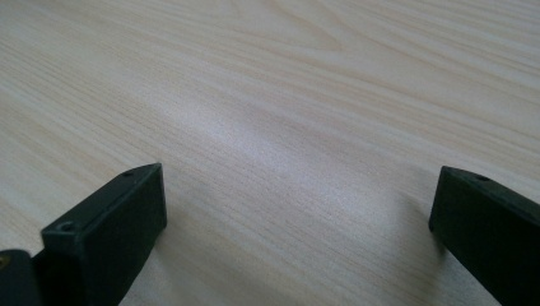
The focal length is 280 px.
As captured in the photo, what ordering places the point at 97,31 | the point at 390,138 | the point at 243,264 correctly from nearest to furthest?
the point at 243,264, the point at 390,138, the point at 97,31

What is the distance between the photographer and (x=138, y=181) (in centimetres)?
6.8

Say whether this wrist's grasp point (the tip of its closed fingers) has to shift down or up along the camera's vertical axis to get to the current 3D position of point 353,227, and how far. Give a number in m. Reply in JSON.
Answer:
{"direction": "down", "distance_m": 0.020}

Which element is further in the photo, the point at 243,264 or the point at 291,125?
the point at 291,125

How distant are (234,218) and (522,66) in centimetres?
15.2

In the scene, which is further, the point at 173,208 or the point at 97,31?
the point at 97,31

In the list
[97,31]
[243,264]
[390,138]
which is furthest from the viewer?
[97,31]

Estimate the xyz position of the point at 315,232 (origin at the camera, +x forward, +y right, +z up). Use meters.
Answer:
(0.099, 0.016, -0.029)

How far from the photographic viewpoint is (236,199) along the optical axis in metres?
0.10

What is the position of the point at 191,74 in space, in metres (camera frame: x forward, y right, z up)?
(0.130, -0.037, 0.037)

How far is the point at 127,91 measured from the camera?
12.6cm

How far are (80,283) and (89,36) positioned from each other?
0.14 m

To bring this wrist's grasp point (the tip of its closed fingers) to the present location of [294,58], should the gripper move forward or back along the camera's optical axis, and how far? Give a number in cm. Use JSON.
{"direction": "forward", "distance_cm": 2.3}

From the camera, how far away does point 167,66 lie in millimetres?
133

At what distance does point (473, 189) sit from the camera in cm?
6.8

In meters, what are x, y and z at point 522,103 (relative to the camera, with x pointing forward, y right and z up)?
(0.122, 0.112, 0.022)

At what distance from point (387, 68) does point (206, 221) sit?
0.353ft

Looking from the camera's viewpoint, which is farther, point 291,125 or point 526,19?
point 526,19

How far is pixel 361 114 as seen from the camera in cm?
12.1

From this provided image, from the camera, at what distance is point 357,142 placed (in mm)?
115

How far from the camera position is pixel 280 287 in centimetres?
9.1

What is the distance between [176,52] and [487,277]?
5.69 inches

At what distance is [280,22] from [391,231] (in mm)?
114

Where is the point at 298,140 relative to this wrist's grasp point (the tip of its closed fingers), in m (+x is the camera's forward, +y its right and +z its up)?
(0.003, 0.003, 0.011)

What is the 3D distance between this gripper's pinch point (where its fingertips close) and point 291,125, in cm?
1.9

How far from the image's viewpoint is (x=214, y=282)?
9.2cm
